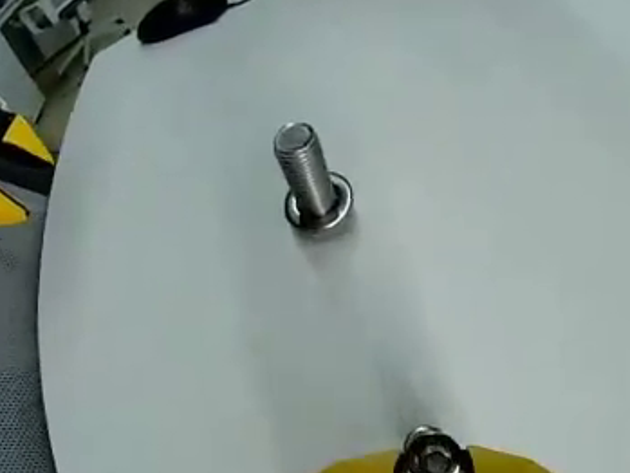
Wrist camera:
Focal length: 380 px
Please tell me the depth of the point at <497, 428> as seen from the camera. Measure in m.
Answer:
0.144 meters.
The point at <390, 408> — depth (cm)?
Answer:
16.1 centimeters.
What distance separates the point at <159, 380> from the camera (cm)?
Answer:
19.4 centimeters.
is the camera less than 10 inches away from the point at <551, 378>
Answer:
Yep.
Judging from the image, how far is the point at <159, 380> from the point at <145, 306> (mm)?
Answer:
46 millimeters.
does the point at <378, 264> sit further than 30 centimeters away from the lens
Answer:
Nope.
